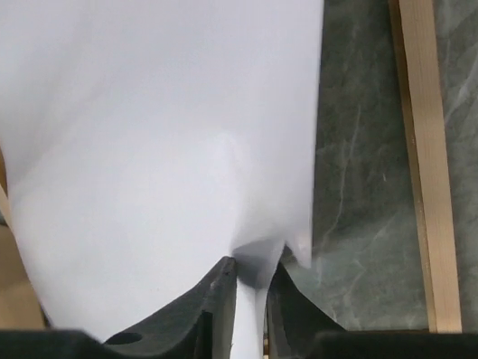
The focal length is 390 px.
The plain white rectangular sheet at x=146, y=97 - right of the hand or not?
nope

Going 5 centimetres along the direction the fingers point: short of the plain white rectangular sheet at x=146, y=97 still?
yep

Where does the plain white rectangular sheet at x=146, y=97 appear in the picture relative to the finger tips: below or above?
above

